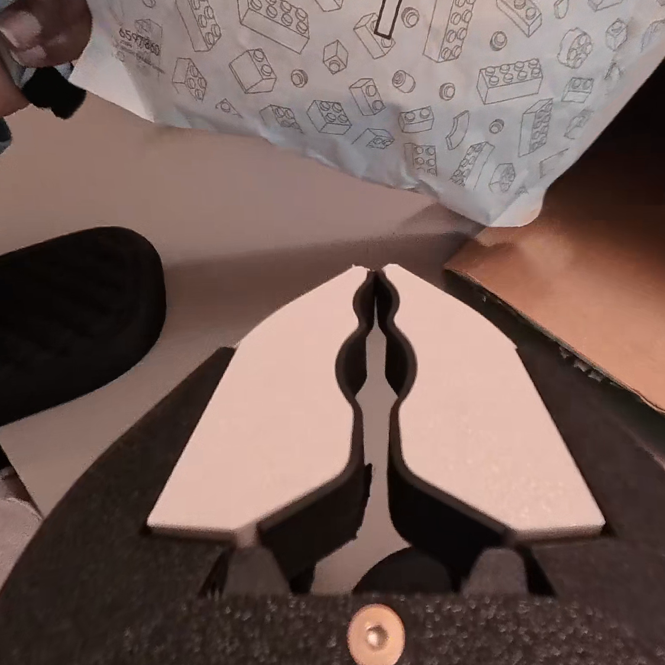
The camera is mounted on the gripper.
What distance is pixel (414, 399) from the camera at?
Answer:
8.4 centimetres.
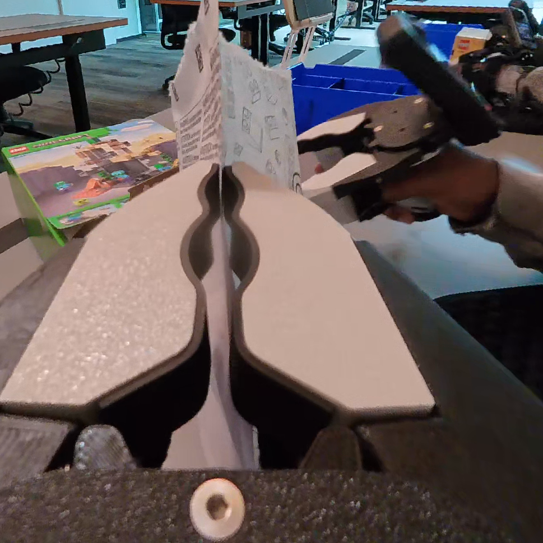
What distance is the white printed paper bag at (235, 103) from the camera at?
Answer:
12.8 centimetres.
